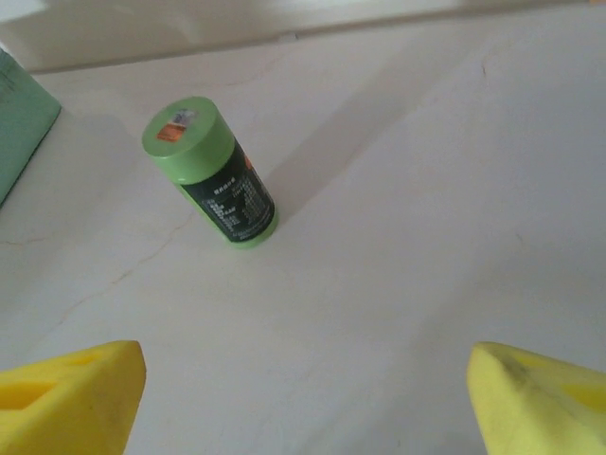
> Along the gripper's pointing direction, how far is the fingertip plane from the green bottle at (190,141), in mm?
135
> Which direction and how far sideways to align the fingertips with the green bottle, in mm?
left 64
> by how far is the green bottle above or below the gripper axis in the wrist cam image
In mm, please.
up 22
